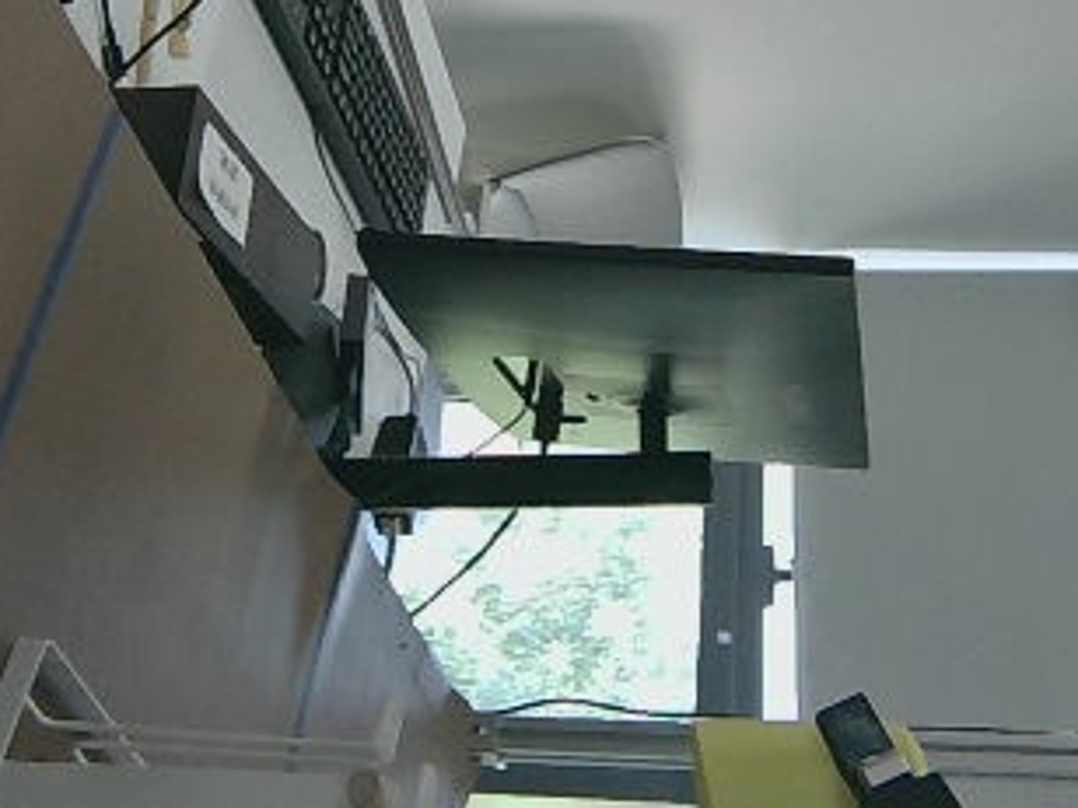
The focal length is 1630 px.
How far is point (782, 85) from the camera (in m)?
2.557
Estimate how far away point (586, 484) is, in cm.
121.4
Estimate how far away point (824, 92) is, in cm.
256.1
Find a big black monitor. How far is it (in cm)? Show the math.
Pixel: (680, 362)
Edge pixels: (442, 369), (862, 369)
Span in the image = 862 - 442 = 420 px
True span ~ 31.4 cm
Distance from the camera = focal length * true span / span in the image = 1630 * 31.4 / 420 = 121.9 cm
